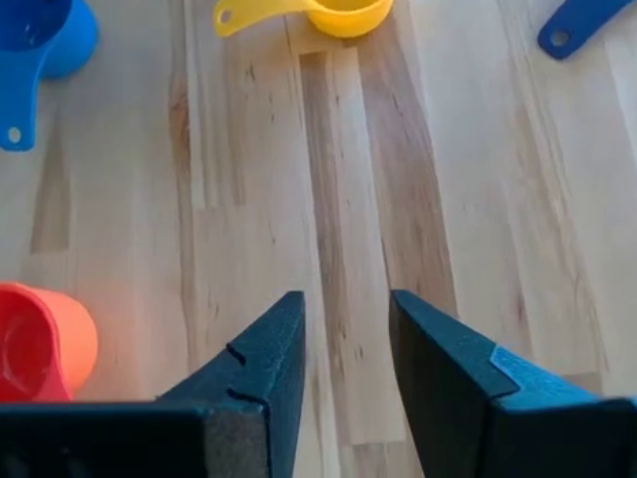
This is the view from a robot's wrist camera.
You're looking through the wrist camera. How would you move to aim straight at the orange cup in inches? A rough figure will do. Write numbers in words.
Left by eight inches, down by five inches
How far is the orange cup in front of your fingers, counting only the direction they point in inches? A rough figure will do. Write numbers in words.
Six inches
